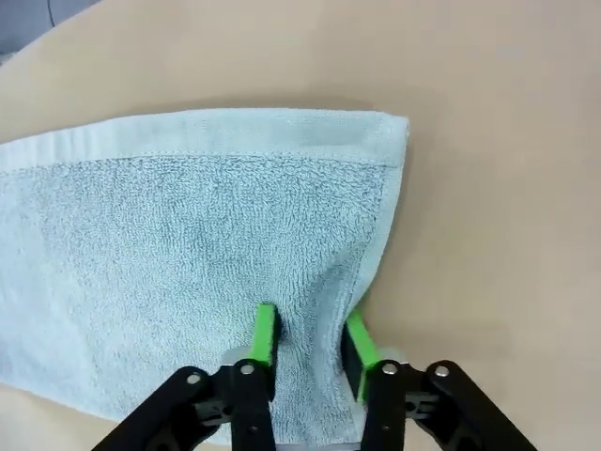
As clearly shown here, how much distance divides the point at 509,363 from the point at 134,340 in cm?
19.9

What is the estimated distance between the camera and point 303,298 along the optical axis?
135mm

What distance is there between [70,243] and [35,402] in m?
0.230

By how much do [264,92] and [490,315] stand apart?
143 mm

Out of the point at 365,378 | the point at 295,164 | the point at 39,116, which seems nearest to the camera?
the point at 365,378

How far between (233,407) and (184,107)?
0.117 m

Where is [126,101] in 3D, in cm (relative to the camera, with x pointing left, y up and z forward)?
(8.2, 6.2, 13.6)

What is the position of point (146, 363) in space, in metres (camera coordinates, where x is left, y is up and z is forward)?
(0.083, -0.069, 0.160)

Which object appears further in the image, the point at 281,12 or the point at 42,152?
the point at 42,152

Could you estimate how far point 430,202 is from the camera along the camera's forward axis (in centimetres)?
13.2

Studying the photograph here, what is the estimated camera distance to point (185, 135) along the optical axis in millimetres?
126

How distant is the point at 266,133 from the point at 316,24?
50 millimetres

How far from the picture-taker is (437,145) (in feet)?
0.412

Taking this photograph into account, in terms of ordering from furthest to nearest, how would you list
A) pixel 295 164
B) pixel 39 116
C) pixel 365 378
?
pixel 39 116 > pixel 295 164 > pixel 365 378

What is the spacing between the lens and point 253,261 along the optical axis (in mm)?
136

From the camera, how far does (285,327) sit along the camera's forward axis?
139mm

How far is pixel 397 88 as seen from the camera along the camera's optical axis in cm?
12.1

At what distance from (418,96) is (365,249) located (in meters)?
0.064

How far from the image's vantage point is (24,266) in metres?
0.156

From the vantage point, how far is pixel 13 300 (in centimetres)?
16.4

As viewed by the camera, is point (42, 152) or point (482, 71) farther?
point (42, 152)

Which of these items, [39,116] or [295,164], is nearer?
[295,164]

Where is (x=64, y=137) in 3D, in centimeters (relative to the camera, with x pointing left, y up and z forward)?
(12.3, 4.9, 14.0)
